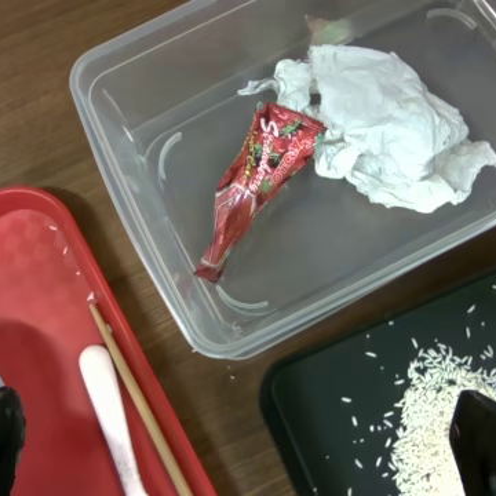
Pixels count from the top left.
1. When the red snack wrapper is pulled away from the white tissue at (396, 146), which side of the red snack wrapper goes last, right or left?
right
2. If the gripper was sweeping rightward in the camera view to line up with the white tissue and stopped now, which describes its error, stopped short or overshot?
stopped short
